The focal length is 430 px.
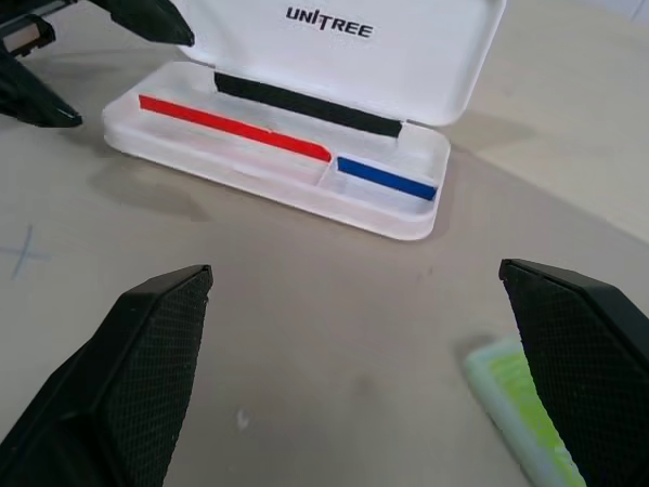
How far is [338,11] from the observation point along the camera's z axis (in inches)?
10.42

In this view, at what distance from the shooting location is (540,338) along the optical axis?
0.281 ft

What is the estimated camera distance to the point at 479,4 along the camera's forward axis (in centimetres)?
24.4

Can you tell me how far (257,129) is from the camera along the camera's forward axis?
272 millimetres

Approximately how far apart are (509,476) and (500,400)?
0.029m

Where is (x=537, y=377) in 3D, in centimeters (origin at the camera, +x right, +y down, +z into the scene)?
(4.3, 2.7, 8.6)

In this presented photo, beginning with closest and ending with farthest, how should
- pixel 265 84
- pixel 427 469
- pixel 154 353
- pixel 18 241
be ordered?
pixel 154 353 < pixel 427 469 < pixel 18 241 < pixel 265 84

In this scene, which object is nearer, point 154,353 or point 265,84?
point 154,353

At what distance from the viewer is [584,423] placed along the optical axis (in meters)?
0.071

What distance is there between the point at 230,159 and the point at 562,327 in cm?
20.6

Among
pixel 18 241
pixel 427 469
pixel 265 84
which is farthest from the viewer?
pixel 265 84

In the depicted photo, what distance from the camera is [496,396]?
0.185 meters

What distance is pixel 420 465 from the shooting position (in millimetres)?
164

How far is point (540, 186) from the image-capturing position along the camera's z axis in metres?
0.294

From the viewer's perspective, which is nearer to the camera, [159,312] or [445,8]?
[159,312]

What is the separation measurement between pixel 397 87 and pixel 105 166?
193mm

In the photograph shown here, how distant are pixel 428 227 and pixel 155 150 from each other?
0.542 feet

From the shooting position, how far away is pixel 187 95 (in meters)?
0.302

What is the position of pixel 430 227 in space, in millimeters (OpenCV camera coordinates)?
(61, -9, 247)

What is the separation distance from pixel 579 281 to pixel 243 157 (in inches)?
8.61

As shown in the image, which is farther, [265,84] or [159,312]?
[265,84]

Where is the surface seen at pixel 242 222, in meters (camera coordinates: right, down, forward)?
(-0.046, -0.012, 0.240)

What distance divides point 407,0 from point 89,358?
0.263 metres
